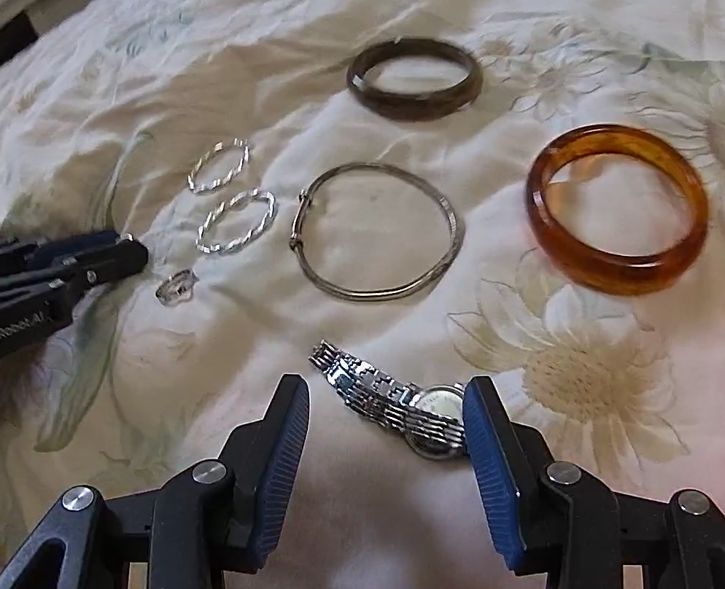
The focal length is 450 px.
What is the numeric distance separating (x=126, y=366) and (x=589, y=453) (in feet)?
0.561

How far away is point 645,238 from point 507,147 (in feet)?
0.259

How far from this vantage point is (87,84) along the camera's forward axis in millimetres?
293

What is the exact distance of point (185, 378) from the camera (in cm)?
15.9

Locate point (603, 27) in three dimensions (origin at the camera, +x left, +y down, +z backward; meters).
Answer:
(-0.159, -0.177, -0.229)

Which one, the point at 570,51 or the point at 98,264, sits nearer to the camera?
the point at 98,264

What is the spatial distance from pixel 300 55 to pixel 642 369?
0.793 feet

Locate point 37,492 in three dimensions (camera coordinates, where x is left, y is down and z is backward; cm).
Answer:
(13.3, 8.2, -13.4)

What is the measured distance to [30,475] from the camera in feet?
0.456

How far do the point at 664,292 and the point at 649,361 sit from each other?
0.027 m

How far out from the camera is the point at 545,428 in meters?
0.124

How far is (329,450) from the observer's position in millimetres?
135

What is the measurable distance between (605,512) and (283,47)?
27.3cm

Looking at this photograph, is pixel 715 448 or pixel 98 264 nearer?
pixel 715 448

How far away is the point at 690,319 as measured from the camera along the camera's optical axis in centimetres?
12.8

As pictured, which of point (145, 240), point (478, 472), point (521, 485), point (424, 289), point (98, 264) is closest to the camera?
point (521, 485)

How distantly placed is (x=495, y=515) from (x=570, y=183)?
13.2 centimetres

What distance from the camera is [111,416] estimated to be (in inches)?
6.04

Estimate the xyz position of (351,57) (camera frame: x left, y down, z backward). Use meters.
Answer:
(0.008, -0.141, -0.243)

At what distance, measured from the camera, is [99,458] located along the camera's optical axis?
146 millimetres

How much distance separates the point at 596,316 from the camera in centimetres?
13.7

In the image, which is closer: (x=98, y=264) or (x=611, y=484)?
(x=611, y=484)

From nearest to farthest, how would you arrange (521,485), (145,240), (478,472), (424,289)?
1. (521,485)
2. (478,472)
3. (424,289)
4. (145,240)
